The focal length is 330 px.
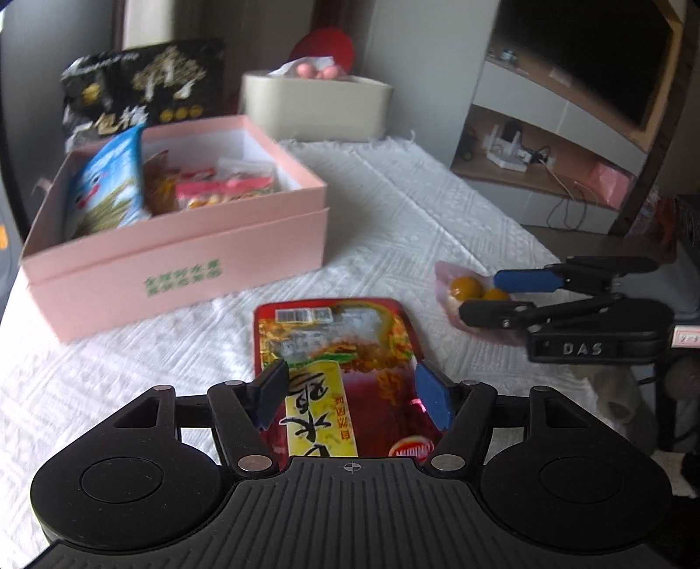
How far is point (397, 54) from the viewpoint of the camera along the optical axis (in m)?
0.871

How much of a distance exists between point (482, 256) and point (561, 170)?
2052 millimetres

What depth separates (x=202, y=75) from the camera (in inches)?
13.13

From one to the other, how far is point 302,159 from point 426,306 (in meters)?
0.269

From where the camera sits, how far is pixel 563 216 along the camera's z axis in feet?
5.280

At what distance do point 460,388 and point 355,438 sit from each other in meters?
0.058

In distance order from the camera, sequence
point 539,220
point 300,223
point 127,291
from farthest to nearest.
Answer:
1. point 539,220
2. point 300,223
3. point 127,291

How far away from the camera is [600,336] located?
0.120m

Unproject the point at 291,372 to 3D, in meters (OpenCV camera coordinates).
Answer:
(-0.029, 0.041, 0.157)

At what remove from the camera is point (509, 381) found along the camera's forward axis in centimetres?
19.1

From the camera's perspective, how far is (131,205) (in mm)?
175

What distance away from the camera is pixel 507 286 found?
23.7cm

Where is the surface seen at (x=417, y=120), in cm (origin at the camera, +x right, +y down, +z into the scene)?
(24.1, -61.4, 106.1)

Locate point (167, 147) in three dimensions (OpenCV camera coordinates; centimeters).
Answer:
(-18.9, -14.6, 27.5)

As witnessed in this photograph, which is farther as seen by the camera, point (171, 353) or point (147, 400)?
point (171, 353)

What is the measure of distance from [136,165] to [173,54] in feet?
0.792

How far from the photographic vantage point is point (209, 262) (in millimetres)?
181

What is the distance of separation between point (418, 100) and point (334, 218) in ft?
3.152

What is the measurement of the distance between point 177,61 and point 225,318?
0.363m

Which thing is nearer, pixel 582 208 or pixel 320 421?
pixel 320 421

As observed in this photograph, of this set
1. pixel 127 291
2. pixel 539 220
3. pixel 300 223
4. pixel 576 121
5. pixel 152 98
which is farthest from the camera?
pixel 539 220

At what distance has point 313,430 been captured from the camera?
134 millimetres

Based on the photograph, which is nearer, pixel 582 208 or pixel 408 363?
pixel 408 363
